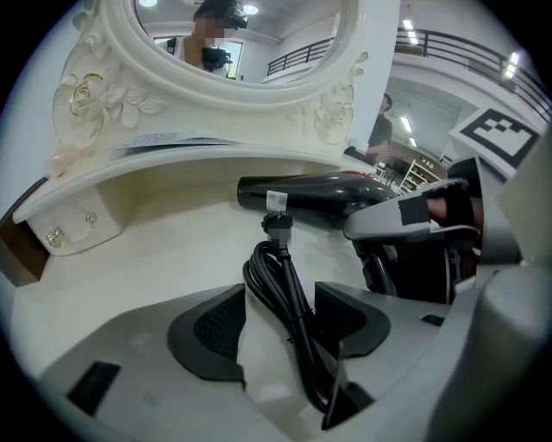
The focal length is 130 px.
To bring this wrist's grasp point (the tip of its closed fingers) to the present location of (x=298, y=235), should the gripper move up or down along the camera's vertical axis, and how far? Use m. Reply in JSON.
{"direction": "up", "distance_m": 0.035}

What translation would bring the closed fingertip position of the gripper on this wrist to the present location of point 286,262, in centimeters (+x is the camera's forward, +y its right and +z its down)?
(-0.9, -0.1, -2.1)

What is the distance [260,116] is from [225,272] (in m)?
0.255

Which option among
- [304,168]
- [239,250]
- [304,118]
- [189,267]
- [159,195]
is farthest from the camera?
[304,168]

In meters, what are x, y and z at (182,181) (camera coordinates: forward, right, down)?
(0.200, -0.171, -0.072)

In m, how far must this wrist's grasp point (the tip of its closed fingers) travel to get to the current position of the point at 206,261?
0.082

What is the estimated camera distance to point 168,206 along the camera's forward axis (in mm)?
163

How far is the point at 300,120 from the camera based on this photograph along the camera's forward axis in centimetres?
24.5

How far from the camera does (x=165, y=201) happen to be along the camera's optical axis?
6.63 inches

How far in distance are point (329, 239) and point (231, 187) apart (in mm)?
193

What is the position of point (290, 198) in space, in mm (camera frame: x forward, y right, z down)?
(158, 16, -29)

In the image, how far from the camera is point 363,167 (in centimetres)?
27.5

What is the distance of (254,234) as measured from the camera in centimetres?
16.2

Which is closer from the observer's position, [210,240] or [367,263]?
[367,263]

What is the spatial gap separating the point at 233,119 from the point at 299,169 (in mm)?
198

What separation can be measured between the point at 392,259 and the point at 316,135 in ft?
1.061

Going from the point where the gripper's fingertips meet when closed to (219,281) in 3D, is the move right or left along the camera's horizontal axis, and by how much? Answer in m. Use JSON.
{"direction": "left", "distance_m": 0.061}

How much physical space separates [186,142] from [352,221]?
179mm

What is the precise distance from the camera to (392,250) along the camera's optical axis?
0.264ft

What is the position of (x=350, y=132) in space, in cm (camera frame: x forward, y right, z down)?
(33.9, 23.3, -28.4)

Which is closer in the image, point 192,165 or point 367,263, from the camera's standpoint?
point 367,263

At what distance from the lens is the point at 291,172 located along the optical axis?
1.050ft

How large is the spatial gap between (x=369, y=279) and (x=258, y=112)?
287mm

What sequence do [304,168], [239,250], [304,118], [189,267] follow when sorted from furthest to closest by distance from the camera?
[304,168]
[304,118]
[239,250]
[189,267]

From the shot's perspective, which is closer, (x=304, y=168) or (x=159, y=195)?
(x=159, y=195)

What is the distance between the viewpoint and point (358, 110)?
12.24 inches

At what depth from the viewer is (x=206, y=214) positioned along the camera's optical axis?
0.170 m
